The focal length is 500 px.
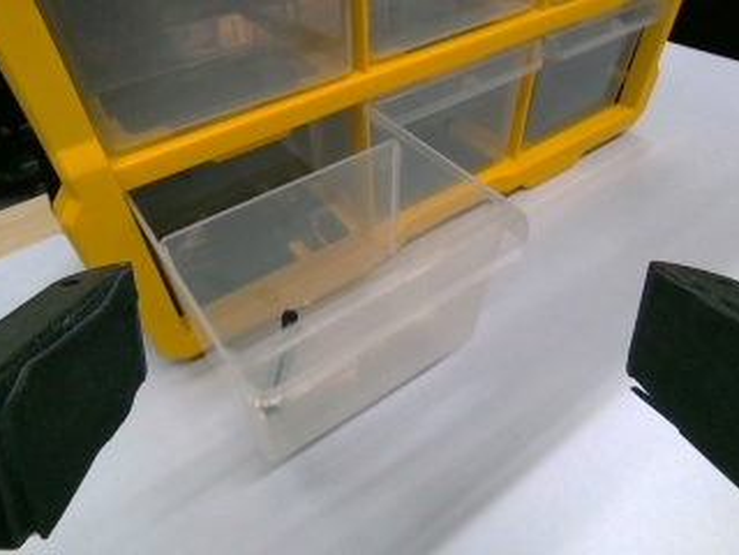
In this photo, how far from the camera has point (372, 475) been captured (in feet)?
0.725

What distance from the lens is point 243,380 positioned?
0.143 meters

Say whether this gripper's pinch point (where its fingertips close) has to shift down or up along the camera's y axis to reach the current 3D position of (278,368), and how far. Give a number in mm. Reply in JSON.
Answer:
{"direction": "down", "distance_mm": 19}

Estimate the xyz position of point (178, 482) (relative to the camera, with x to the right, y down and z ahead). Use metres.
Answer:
(-0.085, 0.091, 0.220)

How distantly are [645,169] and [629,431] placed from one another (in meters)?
0.222

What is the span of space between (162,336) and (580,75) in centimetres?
31.2

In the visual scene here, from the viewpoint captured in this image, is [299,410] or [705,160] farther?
[705,160]

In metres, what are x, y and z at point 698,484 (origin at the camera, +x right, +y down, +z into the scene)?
(0.139, 0.088, 0.216)

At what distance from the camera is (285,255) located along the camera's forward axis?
0.753 ft

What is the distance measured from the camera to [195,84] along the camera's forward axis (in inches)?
7.55

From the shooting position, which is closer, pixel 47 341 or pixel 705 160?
pixel 47 341

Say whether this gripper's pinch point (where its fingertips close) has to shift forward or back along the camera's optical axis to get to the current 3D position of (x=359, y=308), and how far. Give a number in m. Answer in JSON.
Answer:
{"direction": "forward", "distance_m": 0.042}

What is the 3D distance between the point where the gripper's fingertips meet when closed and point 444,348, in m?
0.138

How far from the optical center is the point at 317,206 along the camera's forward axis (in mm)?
222

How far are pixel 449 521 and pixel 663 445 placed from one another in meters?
0.105

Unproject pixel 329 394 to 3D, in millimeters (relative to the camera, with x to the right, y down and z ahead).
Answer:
(-17, 47, 202)

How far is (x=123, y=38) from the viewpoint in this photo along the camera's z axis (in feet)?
0.555

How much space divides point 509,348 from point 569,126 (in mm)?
194

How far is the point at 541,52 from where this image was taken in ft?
0.949

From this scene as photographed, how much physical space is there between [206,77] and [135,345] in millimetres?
141

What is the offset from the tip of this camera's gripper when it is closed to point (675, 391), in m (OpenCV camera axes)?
(0.046, 0.012, -0.028)

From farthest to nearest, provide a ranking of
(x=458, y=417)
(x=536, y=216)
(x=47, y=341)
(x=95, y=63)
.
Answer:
(x=536, y=216), (x=458, y=417), (x=95, y=63), (x=47, y=341)

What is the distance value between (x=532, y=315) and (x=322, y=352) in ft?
0.540

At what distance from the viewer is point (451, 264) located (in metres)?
0.173

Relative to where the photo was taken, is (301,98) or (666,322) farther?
(301,98)

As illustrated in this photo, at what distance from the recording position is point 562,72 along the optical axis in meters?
0.327

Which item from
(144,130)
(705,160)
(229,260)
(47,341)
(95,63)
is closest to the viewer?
(47,341)
